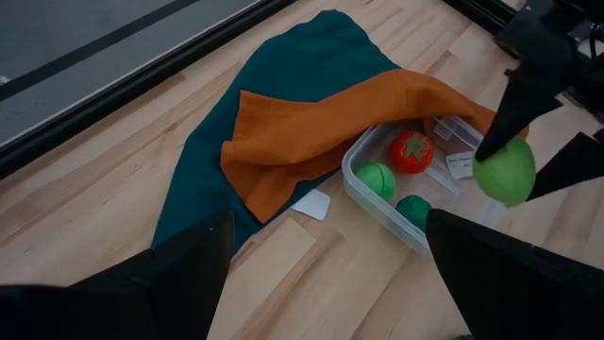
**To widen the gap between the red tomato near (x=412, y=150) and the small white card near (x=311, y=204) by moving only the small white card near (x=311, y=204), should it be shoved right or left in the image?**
Left.

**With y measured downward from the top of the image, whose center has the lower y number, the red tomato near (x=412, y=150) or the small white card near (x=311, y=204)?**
The red tomato.

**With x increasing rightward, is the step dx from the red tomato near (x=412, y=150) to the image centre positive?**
No.

